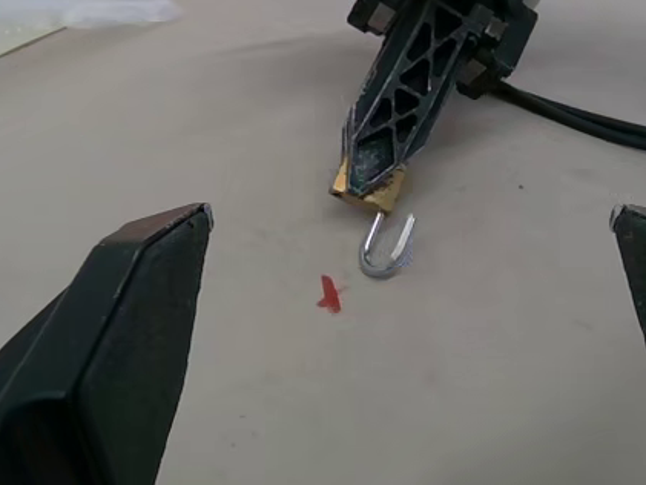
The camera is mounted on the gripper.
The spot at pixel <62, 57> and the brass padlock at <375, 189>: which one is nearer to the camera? the brass padlock at <375, 189>
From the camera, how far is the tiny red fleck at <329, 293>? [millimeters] ~196 millimeters
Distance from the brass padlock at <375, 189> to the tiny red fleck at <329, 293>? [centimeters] ~4.3 centimeters
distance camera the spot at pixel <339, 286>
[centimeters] ~19.8 centimeters
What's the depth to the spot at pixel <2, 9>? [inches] ~12.6 inches
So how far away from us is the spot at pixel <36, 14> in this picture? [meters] ~0.316 meters
